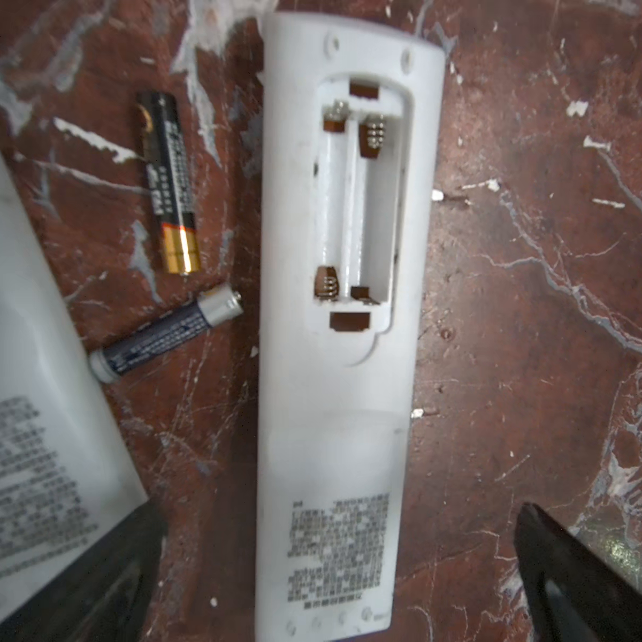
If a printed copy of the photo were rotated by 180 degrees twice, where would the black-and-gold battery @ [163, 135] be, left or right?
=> left
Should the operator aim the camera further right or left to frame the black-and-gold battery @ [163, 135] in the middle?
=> left
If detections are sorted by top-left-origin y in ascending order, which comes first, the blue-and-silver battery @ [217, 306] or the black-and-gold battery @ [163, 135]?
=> the black-and-gold battery
